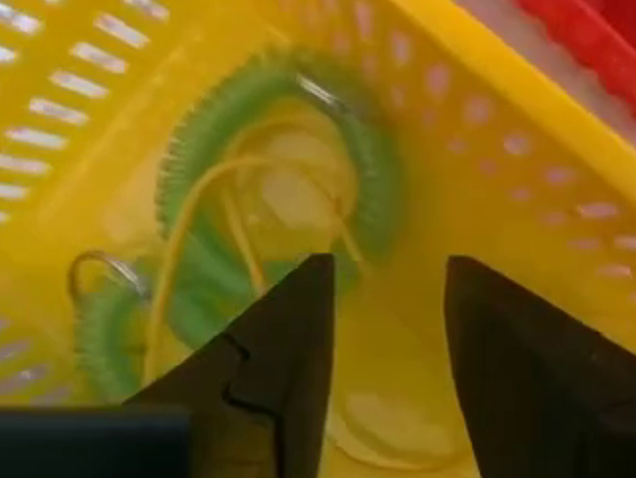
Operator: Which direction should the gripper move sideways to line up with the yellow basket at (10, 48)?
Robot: left
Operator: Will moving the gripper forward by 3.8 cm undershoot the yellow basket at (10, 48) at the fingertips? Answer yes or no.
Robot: no
